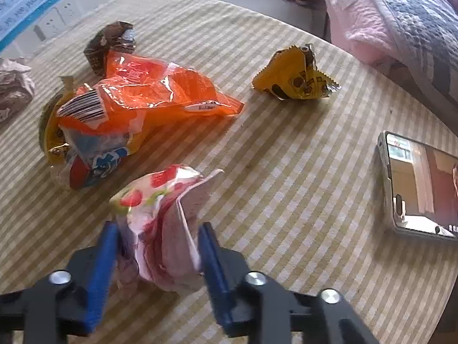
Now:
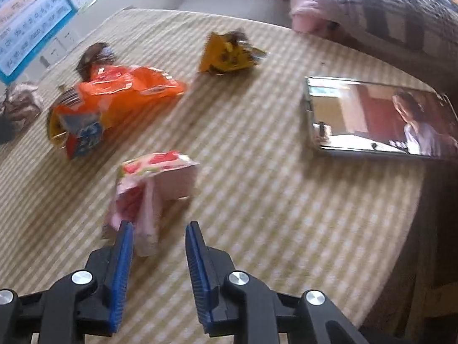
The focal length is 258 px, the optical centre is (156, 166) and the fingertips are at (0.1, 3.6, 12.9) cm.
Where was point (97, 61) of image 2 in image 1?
[117, 47]
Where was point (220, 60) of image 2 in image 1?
[291, 84]
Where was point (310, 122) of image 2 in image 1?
[388, 192]
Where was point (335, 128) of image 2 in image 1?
[410, 206]
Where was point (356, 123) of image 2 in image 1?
[425, 201]
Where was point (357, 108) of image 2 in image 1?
[427, 181]
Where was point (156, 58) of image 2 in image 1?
[192, 55]
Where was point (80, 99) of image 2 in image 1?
[103, 112]
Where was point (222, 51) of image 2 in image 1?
[299, 73]
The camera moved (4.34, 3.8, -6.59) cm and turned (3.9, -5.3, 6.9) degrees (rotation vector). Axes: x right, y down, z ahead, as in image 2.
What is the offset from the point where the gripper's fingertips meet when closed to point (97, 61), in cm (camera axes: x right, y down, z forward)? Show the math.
In image 1: (117, 47)
Lens distortion: large, but it mostly cancels out here
With the camera's turn undone = (117, 47) rotated by (-3.9, 5.3, -6.9) degrees = (129, 73)
Disparity in x = 129 − 97 = 32 px
Pixels from centre = 129 − 156 = -27 px
Depth = (focal length × move right − pixels from centre × move ahead) ÷ disparity = (258 × 4.34 − (-27) × (-6.59)) ÷ 32 = (1119.72 − 177.93) ÷ 32 = 941.79 ÷ 32 = 29.4 cm
Right of the camera ≈ -7.2 cm
Down from the camera ≈ -12.9 cm
Offset = (right, down, depth) − fingertips = (-7.2, -12.9, 29.4) − (0.1, 3.6, 12.9) = (-7.3, -16.5, 16.5) cm
Would closing now pinch that exact spot? no
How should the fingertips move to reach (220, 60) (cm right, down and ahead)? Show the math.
In image 1: (291, 84)
Lens distortion: too large to triangulate
Depth ≈ 21.8 cm
Right of the camera ≈ 5.9 cm
Down from the camera ≈ -9.7 cm
Offset = (right, down, depth) − fingertips = (5.9, -9.7, 21.8) − (0.1, 3.6, 12.9) = (5.8, -13.3, 8.9) cm
Would closing now pinch that exact spot? no
